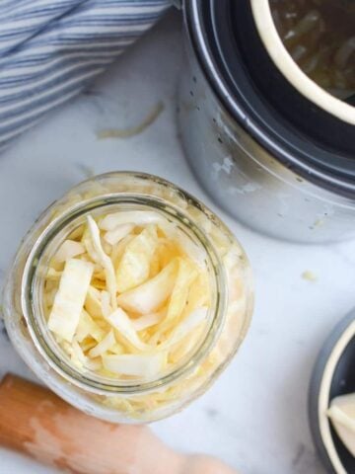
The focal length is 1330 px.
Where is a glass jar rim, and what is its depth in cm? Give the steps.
Pixel: (35, 277)
Opposite edges: (33, 339), (210, 242)
Size in the image = sqrt((210 - 33)**2 + (339 - 242)**2) = 202 px
Real size ~ 7.5 cm
Distance = focal length * real size / size in the image = 1330 * 7.5 / 202 = 49.4 cm
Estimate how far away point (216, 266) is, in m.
0.499
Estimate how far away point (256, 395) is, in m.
0.569
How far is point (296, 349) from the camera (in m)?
0.573
